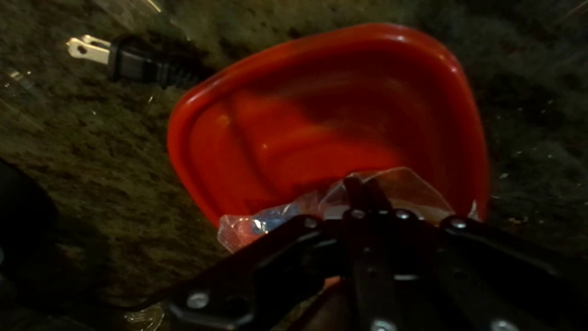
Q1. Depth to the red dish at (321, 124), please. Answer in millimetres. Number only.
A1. 177

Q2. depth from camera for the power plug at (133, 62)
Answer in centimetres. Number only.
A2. 16.1

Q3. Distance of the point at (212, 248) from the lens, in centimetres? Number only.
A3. 26.6

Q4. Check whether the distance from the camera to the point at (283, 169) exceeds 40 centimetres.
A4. No.

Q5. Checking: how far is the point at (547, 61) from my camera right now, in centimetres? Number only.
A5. 13.7

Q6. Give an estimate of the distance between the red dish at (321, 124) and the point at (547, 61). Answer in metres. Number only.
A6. 0.099

